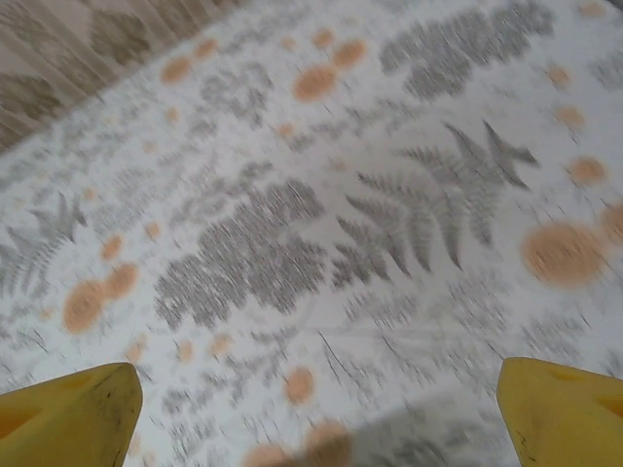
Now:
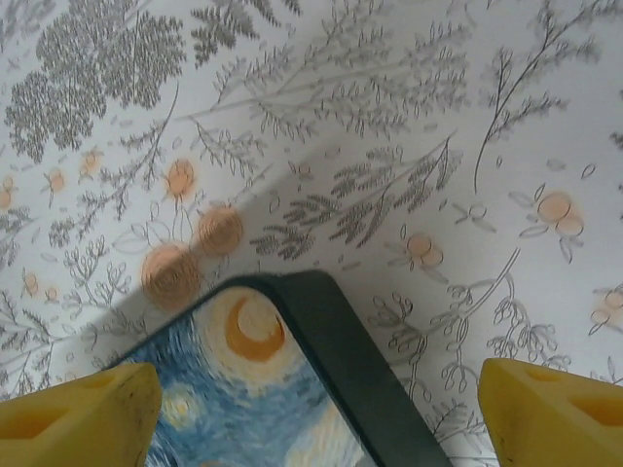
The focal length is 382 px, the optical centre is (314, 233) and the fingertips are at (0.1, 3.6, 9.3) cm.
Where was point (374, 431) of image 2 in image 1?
out of view
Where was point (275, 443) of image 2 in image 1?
out of view
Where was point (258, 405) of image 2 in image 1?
out of view
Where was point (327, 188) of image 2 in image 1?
[439, 436]
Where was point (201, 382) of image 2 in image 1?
out of view
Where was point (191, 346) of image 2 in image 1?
out of view
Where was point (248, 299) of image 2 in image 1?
out of view
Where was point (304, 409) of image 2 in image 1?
out of view
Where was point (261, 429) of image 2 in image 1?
out of view
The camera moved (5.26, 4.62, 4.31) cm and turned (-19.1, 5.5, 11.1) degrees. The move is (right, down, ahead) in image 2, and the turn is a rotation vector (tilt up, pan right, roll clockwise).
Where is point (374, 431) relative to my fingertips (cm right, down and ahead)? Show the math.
Same point in image 1: out of view, so can't triangulate
Depth ≈ 11.4 cm
Right of the camera = (x − centre x) × depth / focal length = (374 − 314) × 11.4 / 382 = 1.8 cm
Down from the camera = (y − centre y) × depth / focal length = (431 − 233) × 11.4 / 382 = 5.9 cm
Offset = (right, down, depth) − fingertips = (1.8, 5.9, 11.4) − (0.1, 3.6, 9.3) = (1.7, 2.3, 2.1) cm
Between the fingers? no
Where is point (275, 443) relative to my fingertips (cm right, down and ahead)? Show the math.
Same point in image 1: out of view, so can't triangulate
Depth ≈ 11.4 cm
Right of the camera = (x − centre x) × depth / focal length = (275 − 314) × 11.4 / 382 = -1.2 cm
Down from the camera = (y − centre y) × depth / focal length = (443 − 233) × 11.4 / 382 = 6.3 cm
Offset = (right, down, depth) − fingertips = (-1.2, 6.3, 11.4) − (0.1, 3.6, 9.3) = (-1.3, 2.7, 2.1) cm
Between the fingers? no
